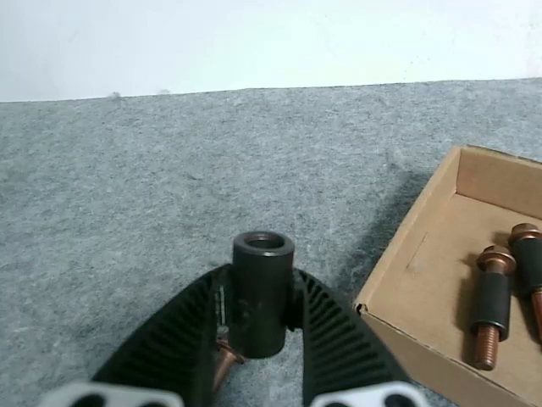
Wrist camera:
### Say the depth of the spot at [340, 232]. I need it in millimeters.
Roughly 267 mm from the viewpoint.

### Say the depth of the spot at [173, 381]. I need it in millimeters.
Roughly 77 mm from the viewpoint.

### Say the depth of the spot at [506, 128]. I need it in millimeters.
Roughly 339 mm from the viewpoint.

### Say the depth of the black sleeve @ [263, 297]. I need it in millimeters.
Roughly 117 mm from the viewpoint.

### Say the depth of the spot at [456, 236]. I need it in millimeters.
Roughly 249 mm from the viewpoint.

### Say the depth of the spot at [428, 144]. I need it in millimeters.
Roughly 333 mm from the viewpoint.

